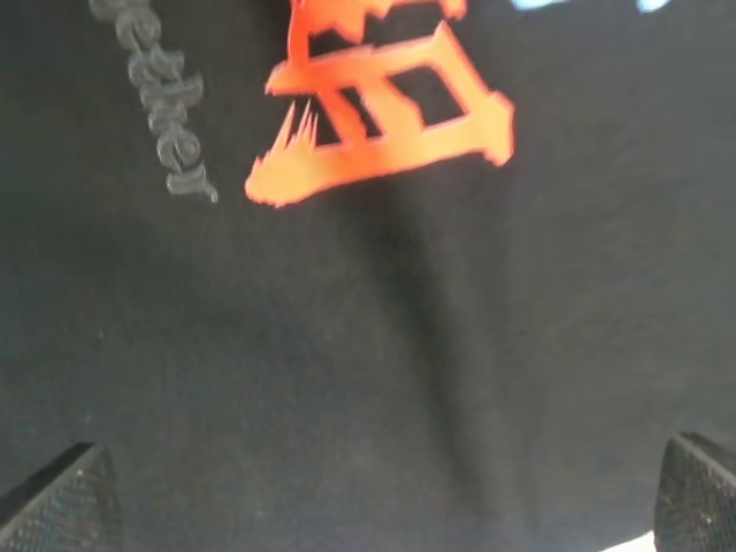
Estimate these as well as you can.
Input: Estimate the distance between the camera and the point at (108,22). Roughly is fine.
Output: The depth is 15 centimetres.
Input: Under 30 centimetres from the camera, the cloth near (380,346)?
Output: yes
Input: How far back from the lens is the point at (657,275)? Roughly is fine.
Output: The point at (657,275) sits about 17 centimetres away.
Input: The point at (108,22) to the cloth near (380,346), how far? Roughly is fine.
Output: They're about 9 centimetres apart.
Input: What distance separates the point at (462,382) from the camera? Roughly is fine.
Output: The depth is 17 centimetres.
Input: How far into the scene is the point at (648,439), counting from the camera? Roughly is fine.
Output: Close to 18 centimetres.
Input: From the camera, how far is the point at (544,199)? Roughly is fine.
Output: I'd say 16 centimetres.
Input: Estimate how far from the lens the point at (599,451) is. Roughly is fine.
Output: Somewhere near 18 centimetres.
